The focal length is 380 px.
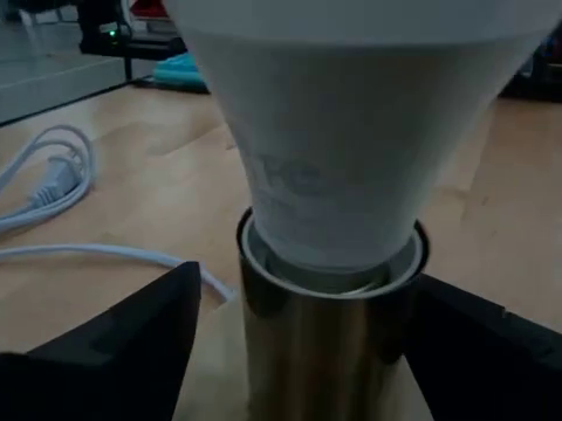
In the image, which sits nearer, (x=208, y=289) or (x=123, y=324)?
(x=123, y=324)

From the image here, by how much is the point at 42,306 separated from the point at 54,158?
156mm

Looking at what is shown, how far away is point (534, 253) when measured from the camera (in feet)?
0.662

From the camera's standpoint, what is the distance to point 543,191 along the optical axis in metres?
0.256

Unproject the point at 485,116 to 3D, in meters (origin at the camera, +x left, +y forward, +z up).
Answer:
(-0.193, 0.373, 0.089)

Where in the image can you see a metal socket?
(328, 339)

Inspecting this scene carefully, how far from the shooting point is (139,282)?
0.181 m

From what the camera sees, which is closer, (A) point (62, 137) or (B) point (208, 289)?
(B) point (208, 289)

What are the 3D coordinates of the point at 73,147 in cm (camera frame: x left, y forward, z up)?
(17.6, 30.9, 5.3)

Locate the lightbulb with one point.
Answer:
(345,139)

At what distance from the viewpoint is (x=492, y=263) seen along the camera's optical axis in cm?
19.6

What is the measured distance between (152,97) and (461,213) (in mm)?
364

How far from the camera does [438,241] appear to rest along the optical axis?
0.689 feet

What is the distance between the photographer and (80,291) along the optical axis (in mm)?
175

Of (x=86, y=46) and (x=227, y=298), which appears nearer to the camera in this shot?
(x=227, y=298)

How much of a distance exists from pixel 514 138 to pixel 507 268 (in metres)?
0.183

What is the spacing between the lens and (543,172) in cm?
27.8

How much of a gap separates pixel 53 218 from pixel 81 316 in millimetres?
97

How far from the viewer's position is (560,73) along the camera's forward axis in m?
0.412
